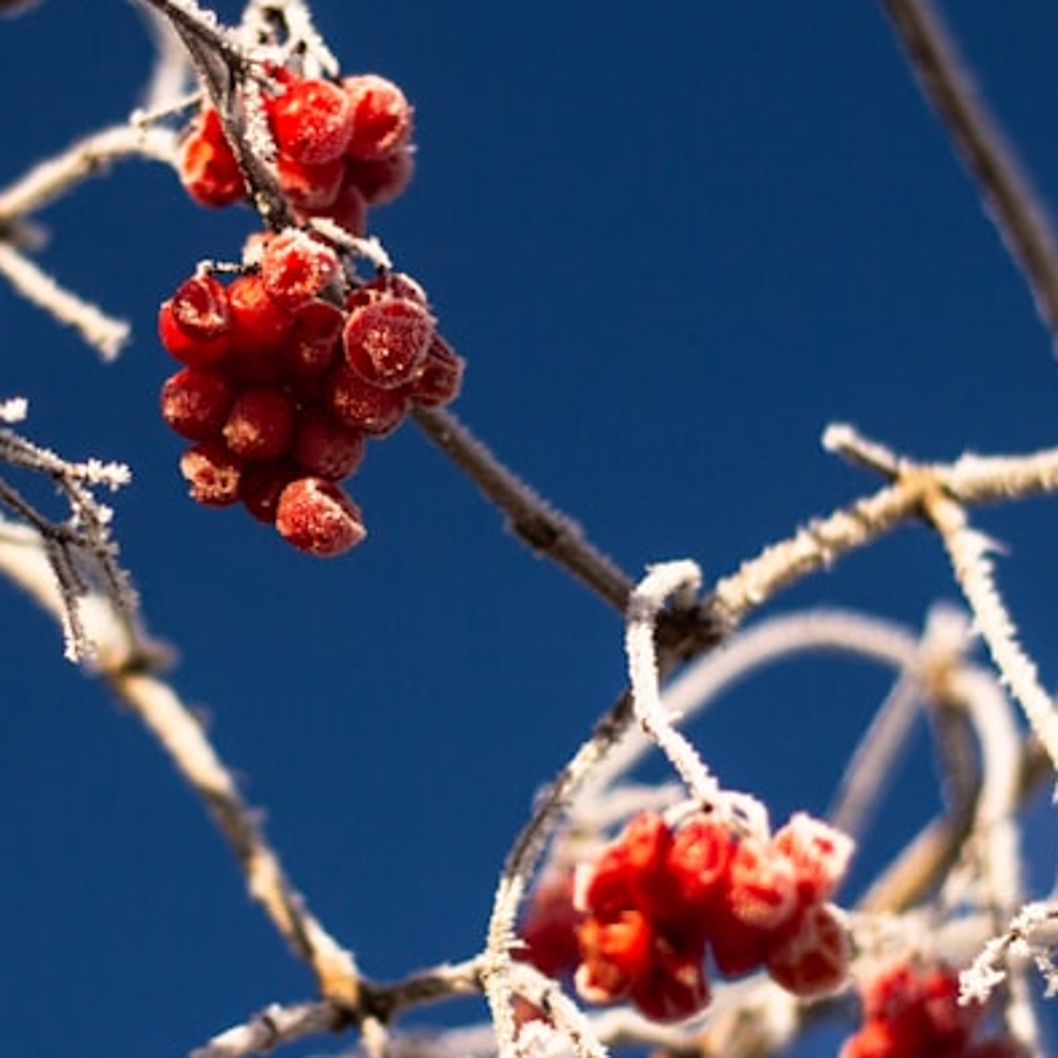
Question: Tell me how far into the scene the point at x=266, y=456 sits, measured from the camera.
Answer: 13.2 in

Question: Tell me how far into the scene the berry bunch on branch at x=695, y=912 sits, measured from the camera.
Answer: 13.2 in

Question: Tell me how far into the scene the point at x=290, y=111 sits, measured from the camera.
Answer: 13.1 in

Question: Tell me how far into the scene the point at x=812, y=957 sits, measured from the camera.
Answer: 13.2 in

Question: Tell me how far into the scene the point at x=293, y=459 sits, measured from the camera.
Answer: 13.2 in

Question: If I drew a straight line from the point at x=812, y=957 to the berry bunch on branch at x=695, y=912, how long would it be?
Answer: 0.5 in

